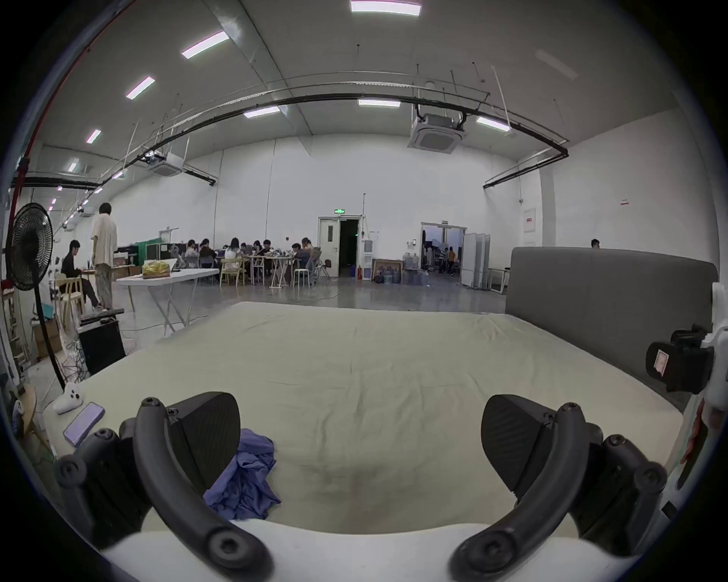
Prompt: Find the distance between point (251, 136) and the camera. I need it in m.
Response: 5.945 m

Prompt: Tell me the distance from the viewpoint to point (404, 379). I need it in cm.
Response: 60.0 cm

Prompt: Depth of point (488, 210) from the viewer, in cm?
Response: 691.5 cm

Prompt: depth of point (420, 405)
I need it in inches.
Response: 18.7 in

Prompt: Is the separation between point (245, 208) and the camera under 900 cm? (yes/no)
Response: Yes

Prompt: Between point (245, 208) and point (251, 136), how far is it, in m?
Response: 2.875 m

